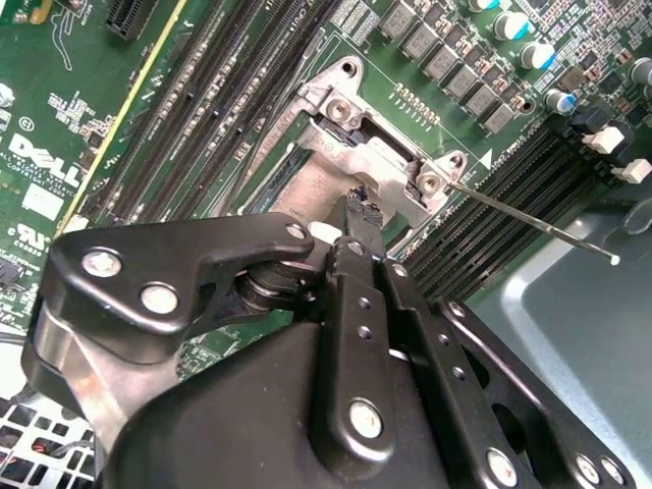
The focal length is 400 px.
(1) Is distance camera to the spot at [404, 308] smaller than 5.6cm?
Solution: No.
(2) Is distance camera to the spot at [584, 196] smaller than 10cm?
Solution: No.
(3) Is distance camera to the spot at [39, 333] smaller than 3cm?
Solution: No.
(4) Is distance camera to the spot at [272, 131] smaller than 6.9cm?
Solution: No.
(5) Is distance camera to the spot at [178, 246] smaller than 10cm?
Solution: Yes.
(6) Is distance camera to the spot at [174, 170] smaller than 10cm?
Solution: No.
